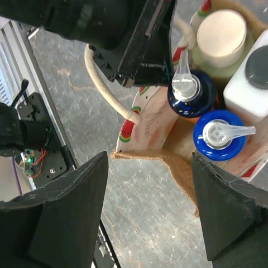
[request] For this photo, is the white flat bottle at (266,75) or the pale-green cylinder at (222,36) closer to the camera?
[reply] The white flat bottle
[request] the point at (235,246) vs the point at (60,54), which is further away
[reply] The point at (60,54)
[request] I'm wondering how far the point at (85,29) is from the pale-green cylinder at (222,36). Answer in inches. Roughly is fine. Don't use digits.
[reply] Five inches
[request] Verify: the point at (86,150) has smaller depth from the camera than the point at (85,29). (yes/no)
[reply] No
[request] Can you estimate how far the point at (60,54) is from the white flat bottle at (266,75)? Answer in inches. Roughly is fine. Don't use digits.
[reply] Eighteen inches
